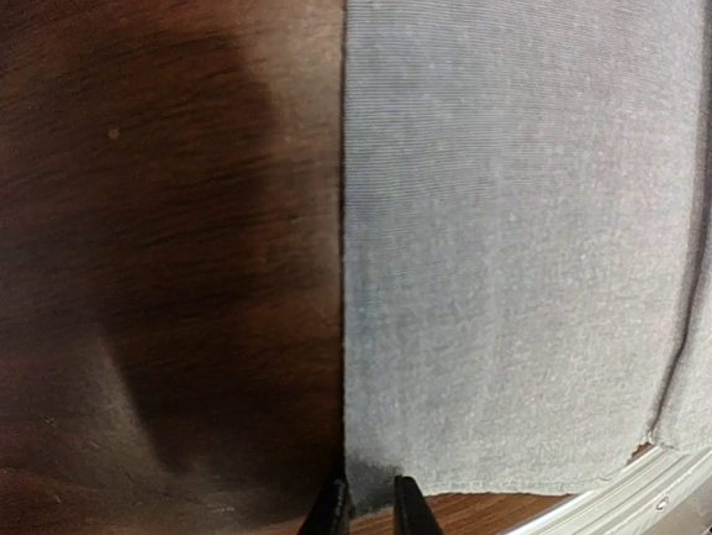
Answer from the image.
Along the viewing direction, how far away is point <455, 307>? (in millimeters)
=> The camera is 79 mm from point <455, 307>.
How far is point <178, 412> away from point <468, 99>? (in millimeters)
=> I'd say 77 mm.
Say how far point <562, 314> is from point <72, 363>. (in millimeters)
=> approx 103 mm
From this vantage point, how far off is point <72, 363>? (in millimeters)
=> I'd say 62 mm.
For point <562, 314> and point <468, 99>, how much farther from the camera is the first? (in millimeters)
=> Around 25 mm deeper.
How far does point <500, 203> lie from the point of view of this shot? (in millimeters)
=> 73 mm from the camera.
